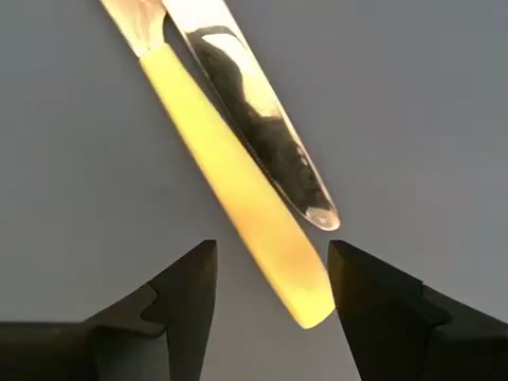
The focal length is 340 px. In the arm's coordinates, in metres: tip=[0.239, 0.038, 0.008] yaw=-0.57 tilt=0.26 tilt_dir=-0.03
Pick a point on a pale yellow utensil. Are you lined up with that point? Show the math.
Pale yellow utensil: pixel (237, 201)
Where the gripper would land: (264, 244)
Gap right in the picture ~ -0.009 m
Gap up in the picture ~ 0.016 m
Picture right, in the arm's axes = (cos(yaw), sin(yaw)) = (cos(-0.57), sin(-0.57)) = (0.842, -0.540)
Picture up, in the arm's axes = (-sin(yaw), cos(yaw)) = (0.540, 0.842)
Move = gap right * picture right + gap up * picture up = -0.009 * (0.842, -0.540) + 0.016 * (0.540, 0.842) = (0.001, 0.018) m
New position = tip + move = (0.239, 0.038) + (0.001, 0.018) = (0.240, 0.056) m
Length of the move = sqrt(0.001**2 + 0.018**2) = 0.018 m
Lined up (within 0.02 m)? 0.018 < 0.02, so yes
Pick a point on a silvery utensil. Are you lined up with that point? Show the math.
Silvery utensil: pixel (258, 131)
Where the gripper would land: (264, 244)
Gap right in the picture ~ 0.000 m
Gap up in the picture ~ 0.038 m
Picture right, in the arm's axes = (cos(yaw), sin(yaw)) = (cos(-0.57), sin(-0.57)) = (0.842, -0.540)
Picture up, in the arm's axes = (-sin(yaw), cos(yaw)) = (0.540, 0.842)
Move = gap right * picture right + gap up * picture up = 0.000 * (0.842, -0.540) + 0.038 * (0.540, 0.842) = (0.021, 0.032) m
New position = tip + move = (0.239, 0.038) + (0.021, 0.032) = (0.260, 0.070) m
Length of the move = sqrt(0.021**2 + 0.032**2) = 0.038 m
Lined up (within 0.02 m)? 0.038 >= 0.02, so no
